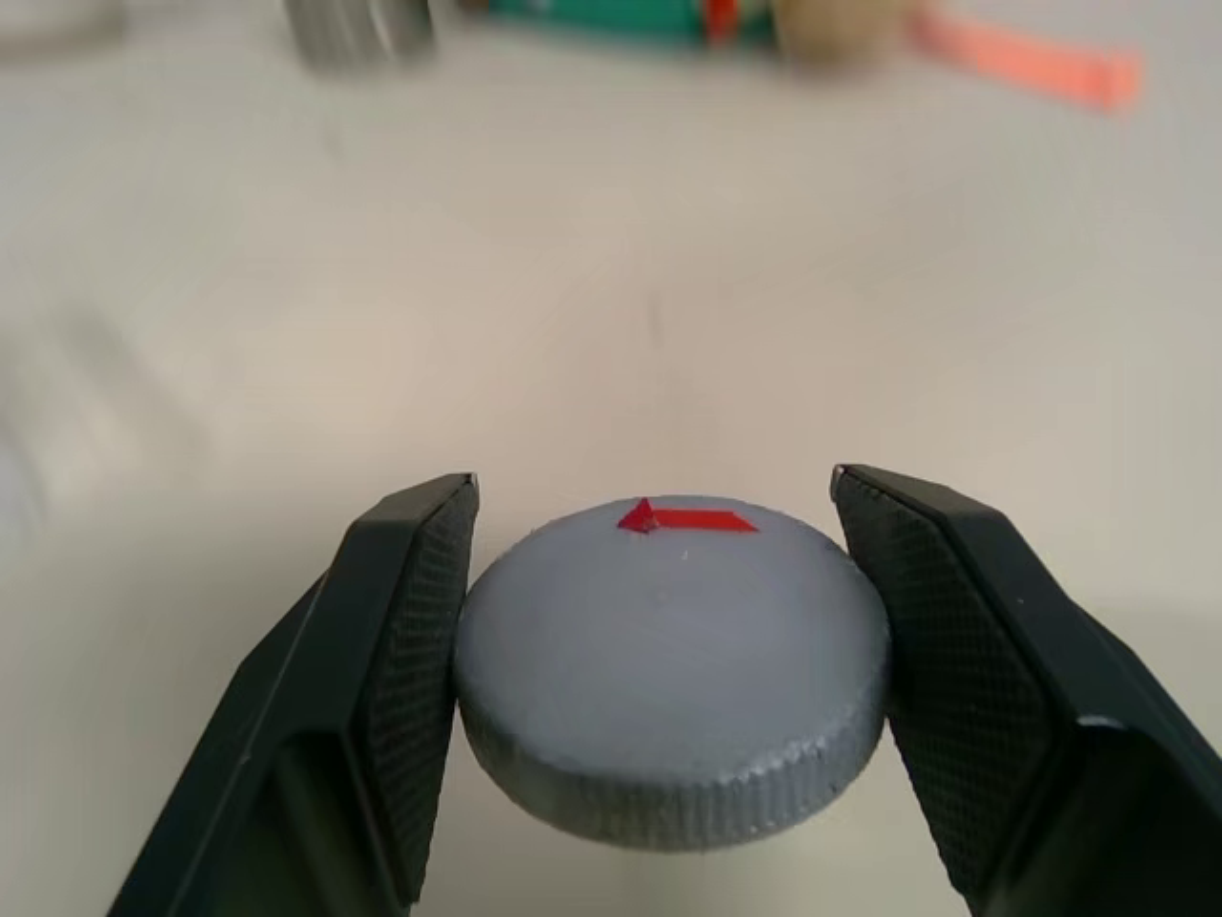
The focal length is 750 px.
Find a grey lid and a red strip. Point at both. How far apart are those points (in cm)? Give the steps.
Grey lid: at (673, 688), depth ≈ 6.9 cm
Red strip: at (642, 516), depth ≈ 9.1 cm
Difference across the image ≈ 1.4 cm
Depth difference = 9.1 − 6.9 = 2.2 cm
Total distance = √(difference across the image² + depth difference²) = √(1.4² + 2.2²) = 2.6 cm
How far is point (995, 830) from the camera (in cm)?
6.3
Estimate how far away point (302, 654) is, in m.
0.062
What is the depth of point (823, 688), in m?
0.070
